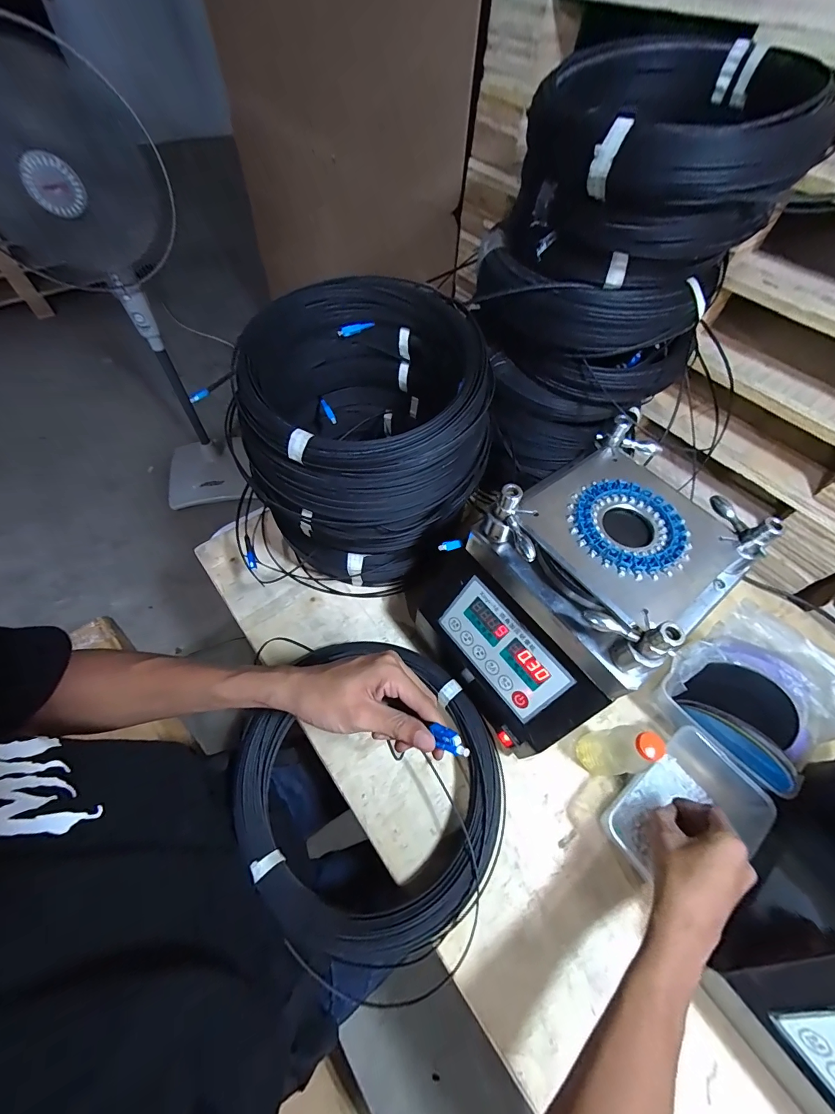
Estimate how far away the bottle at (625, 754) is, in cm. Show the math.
Endpoints: (574, 756), (666, 745)
True span ≈ 11.0 cm
Span in the image = √((666 - 574)² + (756 - 745)²) = 93 px
Focal length ≈ 390 px
Distance from the camera = focal length · true span / span in the image = 390 · 11.0 / 93 = 46.1 cm
